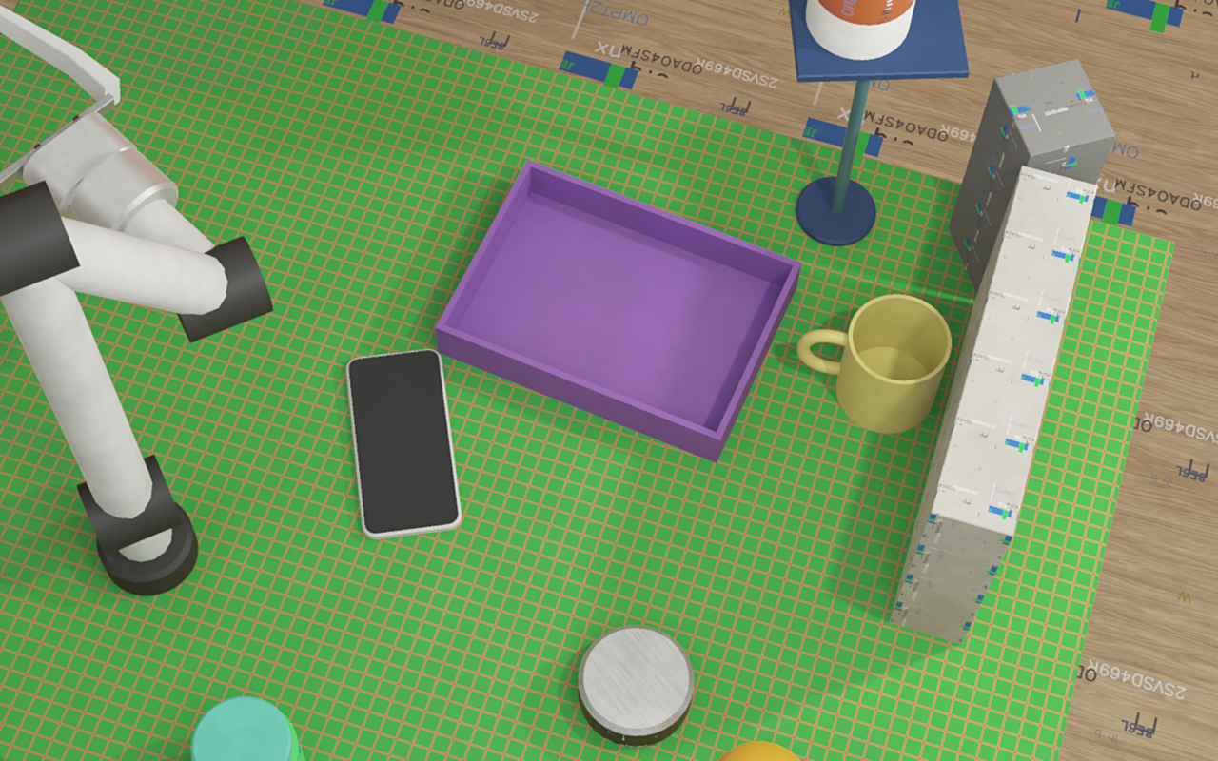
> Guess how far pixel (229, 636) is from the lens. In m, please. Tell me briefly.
Depth: 1.56 m.
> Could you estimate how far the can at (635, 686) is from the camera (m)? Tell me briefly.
The camera is 1.51 m from the can at (635, 686).
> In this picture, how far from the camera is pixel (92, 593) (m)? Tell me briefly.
Maybe 1.58 m.
